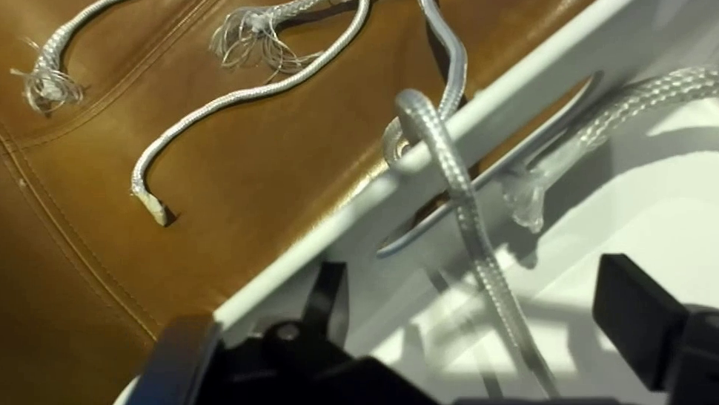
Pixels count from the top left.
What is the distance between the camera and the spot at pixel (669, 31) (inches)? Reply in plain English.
Depth: 8 inches.
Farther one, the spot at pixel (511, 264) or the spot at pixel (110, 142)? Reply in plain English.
Looks like the spot at pixel (110, 142).
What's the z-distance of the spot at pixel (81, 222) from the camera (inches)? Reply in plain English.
It's about 14 inches away.
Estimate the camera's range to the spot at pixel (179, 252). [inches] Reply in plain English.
It's roughly 13 inches from the lens.
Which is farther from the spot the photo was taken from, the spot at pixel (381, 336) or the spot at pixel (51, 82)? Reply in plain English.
The spot at pixel (51, 82) is further.
